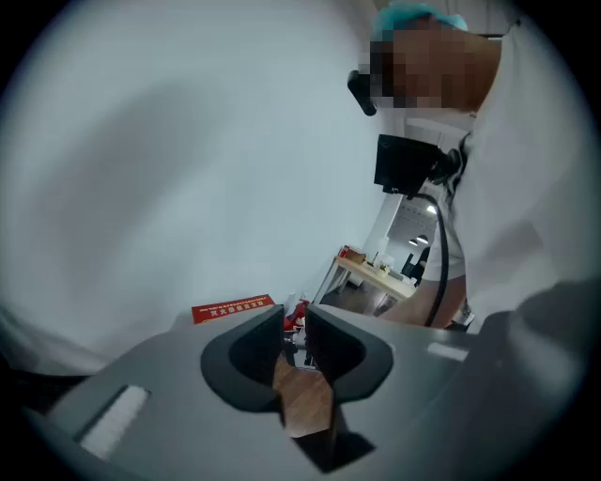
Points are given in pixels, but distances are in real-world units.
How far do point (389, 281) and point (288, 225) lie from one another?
876 millimetres

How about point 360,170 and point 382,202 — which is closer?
point 360,170

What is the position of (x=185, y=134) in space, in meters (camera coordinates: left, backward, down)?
(0.255, -0.217, -0.232)

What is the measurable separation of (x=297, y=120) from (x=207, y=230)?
0.454 metres

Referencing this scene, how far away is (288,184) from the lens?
49.3 centimetres

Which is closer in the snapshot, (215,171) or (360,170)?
(215,171)

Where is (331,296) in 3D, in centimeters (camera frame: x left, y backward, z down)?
(-35.2, -158.2, 66.8)

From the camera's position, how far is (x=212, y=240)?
1.212 feet

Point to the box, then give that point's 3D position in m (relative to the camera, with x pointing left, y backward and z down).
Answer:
(233, 307), at (0.253, -0.472, 0.255)

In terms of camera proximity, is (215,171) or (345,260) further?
(345,260)

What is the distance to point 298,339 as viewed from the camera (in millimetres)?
352

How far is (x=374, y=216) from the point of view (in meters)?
1.631

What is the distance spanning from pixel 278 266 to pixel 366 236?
4.786 ft

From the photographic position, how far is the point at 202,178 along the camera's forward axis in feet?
0.947

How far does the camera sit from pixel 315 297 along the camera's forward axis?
46.66 inches

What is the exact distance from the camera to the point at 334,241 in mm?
988

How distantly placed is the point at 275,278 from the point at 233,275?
0.742 feet

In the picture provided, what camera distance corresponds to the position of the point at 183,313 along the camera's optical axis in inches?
13.91
